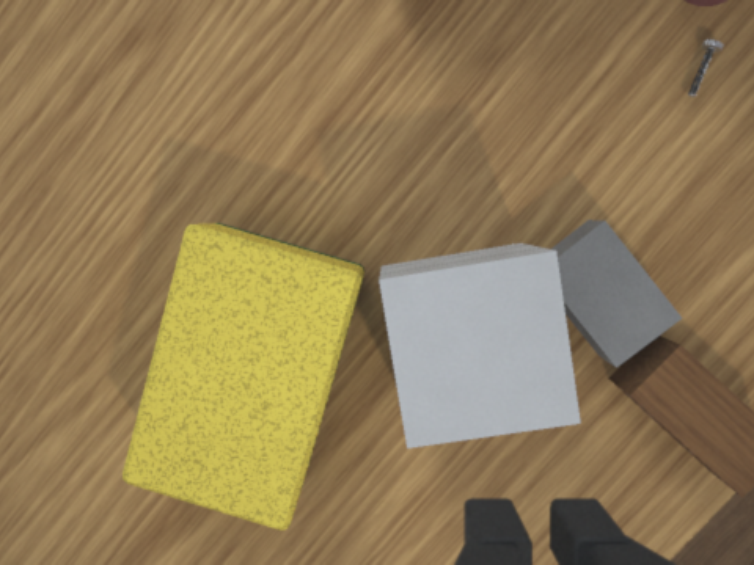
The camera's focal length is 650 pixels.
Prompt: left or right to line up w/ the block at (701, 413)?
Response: right

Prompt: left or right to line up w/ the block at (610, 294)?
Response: right

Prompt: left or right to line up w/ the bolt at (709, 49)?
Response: right

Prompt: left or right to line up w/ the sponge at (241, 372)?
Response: left

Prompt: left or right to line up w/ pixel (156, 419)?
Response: left

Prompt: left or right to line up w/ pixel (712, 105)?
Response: right

